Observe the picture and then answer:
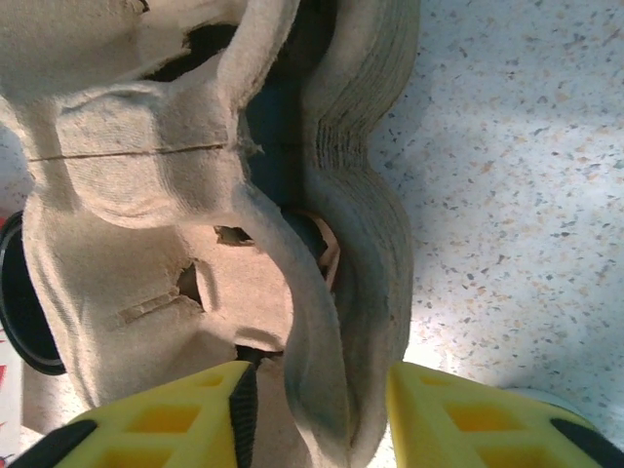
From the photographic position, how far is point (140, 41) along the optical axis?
11.7 cm

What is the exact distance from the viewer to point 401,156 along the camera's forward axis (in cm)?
18.0

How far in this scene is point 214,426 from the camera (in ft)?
0.207

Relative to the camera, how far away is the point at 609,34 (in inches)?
5.73

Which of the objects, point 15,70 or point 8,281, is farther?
point 8,281

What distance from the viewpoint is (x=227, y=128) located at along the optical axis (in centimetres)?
7.5

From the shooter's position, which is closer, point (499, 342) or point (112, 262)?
point (112, 262)

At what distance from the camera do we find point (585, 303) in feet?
0.549

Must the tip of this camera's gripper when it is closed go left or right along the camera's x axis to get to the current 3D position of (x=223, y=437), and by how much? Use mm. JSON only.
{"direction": "left", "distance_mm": 17}

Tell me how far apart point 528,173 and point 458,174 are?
0.029 metres

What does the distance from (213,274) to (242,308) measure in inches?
0.64

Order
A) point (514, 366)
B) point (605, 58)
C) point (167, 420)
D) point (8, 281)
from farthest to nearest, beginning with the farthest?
point (8, 281), point (514, 366), point (605, 58), point (167, 420)

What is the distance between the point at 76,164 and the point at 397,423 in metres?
0.094

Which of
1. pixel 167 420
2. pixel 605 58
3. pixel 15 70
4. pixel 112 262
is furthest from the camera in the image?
pixel 605 58

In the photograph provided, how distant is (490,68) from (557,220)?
2.81 inches

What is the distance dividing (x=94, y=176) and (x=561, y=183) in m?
0.173

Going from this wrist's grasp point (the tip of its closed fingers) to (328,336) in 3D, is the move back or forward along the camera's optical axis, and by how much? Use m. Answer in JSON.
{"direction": "back", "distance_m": 0.017}

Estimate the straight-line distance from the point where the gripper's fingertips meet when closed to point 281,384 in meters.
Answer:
0.042

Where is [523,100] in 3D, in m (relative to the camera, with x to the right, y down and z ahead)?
(0.088, -0.058, 0.159)

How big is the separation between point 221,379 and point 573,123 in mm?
166

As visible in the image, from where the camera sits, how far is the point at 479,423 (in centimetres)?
7.0

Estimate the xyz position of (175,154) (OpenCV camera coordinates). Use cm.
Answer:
(-2.9, -1.7, 7.9)

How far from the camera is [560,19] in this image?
149 mm

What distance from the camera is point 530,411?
0.064 meters

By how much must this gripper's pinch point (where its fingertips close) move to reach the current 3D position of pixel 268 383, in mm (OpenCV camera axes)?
(-17, 16, 39)

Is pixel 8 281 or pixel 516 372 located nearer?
pixel 516 372

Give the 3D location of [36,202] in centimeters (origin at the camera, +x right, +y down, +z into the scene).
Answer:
(-7.4, -1.0, 10.1)
